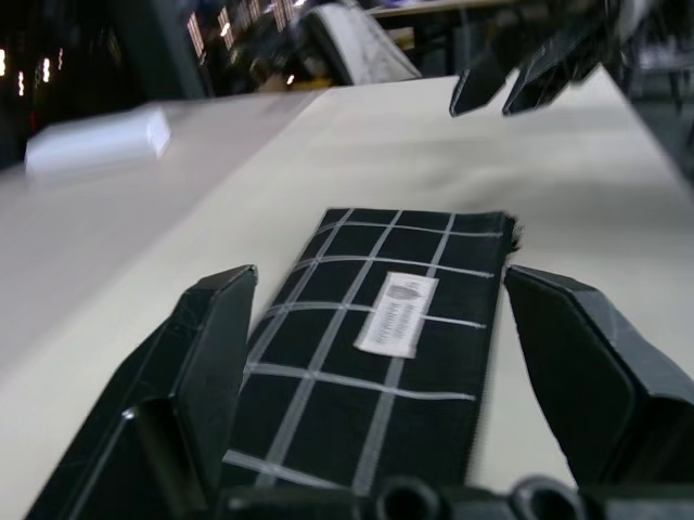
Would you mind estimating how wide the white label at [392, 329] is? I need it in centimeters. Approx. 2.5 cm.
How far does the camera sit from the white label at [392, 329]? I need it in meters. Approx. 0.203 m.
